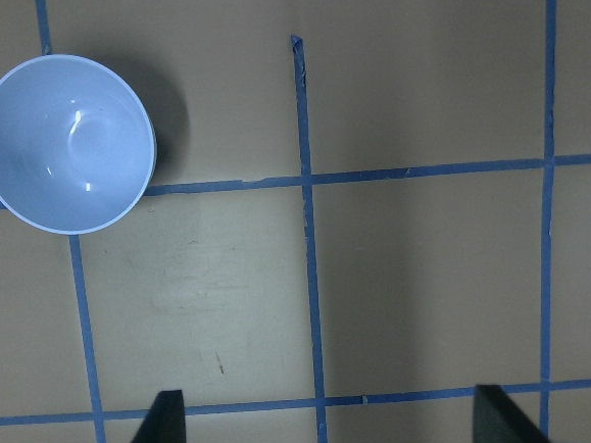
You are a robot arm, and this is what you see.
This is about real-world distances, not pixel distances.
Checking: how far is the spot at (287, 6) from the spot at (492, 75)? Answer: Around 20.8cm
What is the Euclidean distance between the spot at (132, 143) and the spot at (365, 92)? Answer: Around 23.1cm
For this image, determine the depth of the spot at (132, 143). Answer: Around 45.3cm
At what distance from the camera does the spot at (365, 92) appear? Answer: Around 46.3cm
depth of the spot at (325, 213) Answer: Around 47.9cm
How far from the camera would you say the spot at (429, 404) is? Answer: Around 51.1cm
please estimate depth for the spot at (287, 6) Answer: Around 45.1cm
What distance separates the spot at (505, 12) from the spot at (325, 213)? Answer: Around 25.6cm
